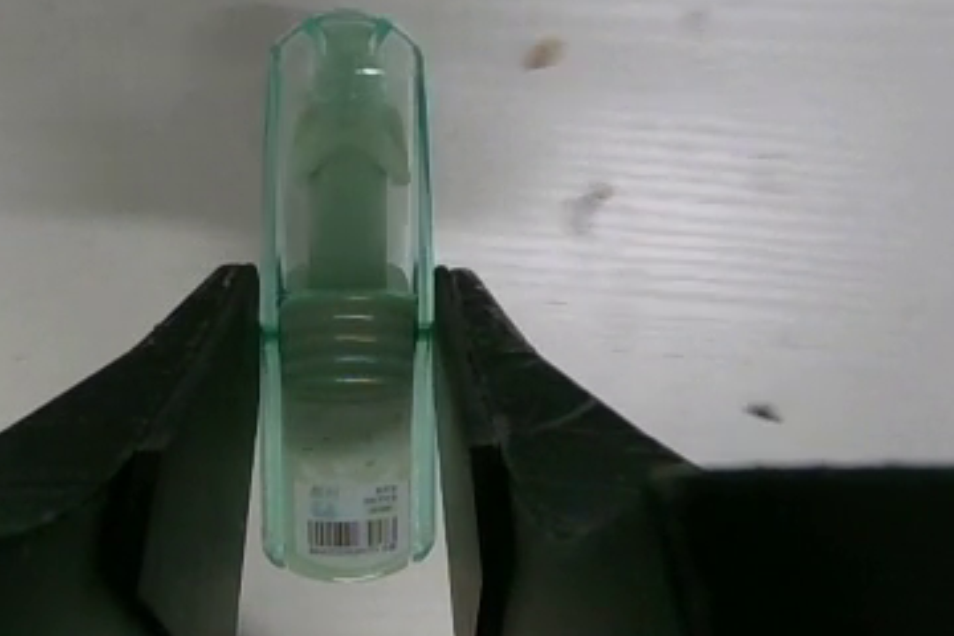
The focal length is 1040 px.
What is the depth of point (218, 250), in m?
0.179
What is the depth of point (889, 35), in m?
0.163
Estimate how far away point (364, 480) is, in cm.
14.8
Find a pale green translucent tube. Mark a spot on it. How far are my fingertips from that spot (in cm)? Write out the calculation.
Where the fingertips would meet: pixel (342, 290), depth ≈ 14.9 cm
Pale green translucent tube: pixel (351, 261), depth ≈ 14.0 cm
Ahead = object depth − fingertip depth = 14.0 − 14.9 = -0.9 cm
Right of the fingertips ≈ 0.1 cm
Down from the fingertips ≈ -0.5 cm
Straight-line distance = √(ahead² + right² + down²) = √((-0.9)² + 0.1² + (-0.5)²) = 1.0 cm
